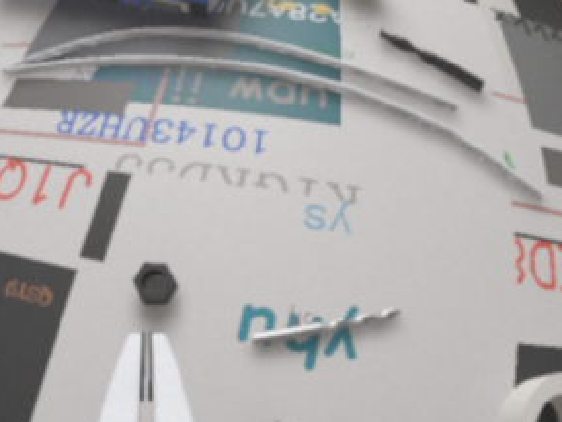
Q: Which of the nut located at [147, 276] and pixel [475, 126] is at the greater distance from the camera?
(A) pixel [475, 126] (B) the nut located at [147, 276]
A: A
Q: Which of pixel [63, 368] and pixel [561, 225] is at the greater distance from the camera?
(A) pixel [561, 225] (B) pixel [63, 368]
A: A
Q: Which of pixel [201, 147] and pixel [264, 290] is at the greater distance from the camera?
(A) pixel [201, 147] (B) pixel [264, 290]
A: A
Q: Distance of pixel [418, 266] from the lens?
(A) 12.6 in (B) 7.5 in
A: B
